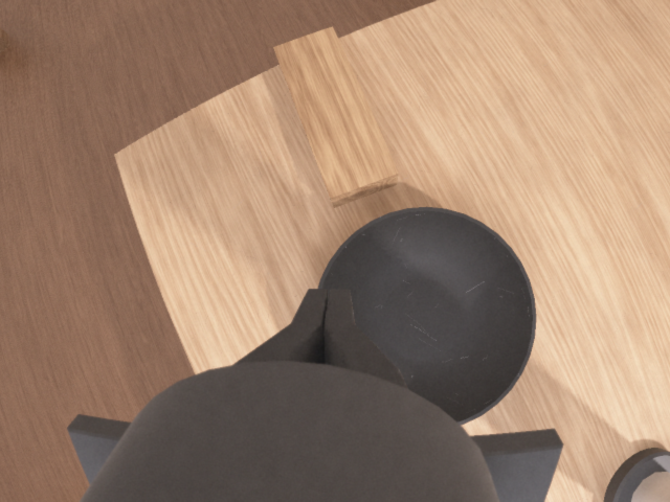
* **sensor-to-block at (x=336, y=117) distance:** 35.6 centimetres.
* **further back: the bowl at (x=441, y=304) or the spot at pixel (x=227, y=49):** The spot at pixel (x=227, y=49).
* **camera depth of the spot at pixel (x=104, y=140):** 130.5 centimetres.
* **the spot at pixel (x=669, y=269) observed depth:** 33.9 centimetres.
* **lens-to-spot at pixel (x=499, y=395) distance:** 29.7 centimetres.
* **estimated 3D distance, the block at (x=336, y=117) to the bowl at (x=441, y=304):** 17.2 centimetres.
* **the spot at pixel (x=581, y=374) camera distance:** 33.4 centimetres.
